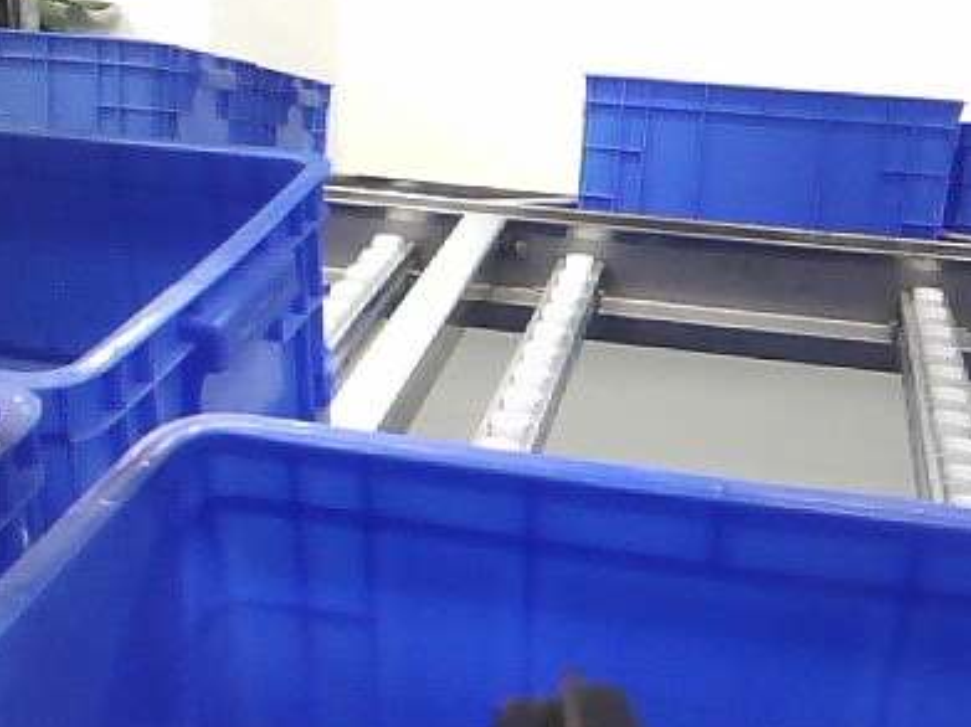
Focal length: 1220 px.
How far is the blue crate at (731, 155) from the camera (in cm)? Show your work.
Real size ≈ 42.3 cm
Edge pixels: (585, 144), (949, 170)
Apparent size = √((949 − 585)² + (170 − 144)²) = 365 px
Depth = focal length × real size / apparent size = 1220 × 42.3 / 365 = 141.4 cm
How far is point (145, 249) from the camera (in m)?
0.806
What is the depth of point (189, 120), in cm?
153.0
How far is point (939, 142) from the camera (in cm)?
140.8
